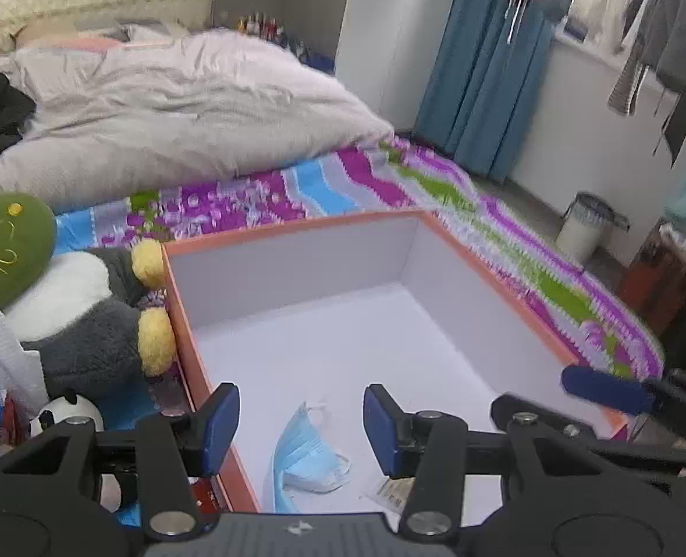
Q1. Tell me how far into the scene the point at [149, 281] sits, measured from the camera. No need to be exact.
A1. 387 mm.

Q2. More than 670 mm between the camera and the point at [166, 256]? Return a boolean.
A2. False

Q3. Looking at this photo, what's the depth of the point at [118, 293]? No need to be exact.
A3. 362 mm.

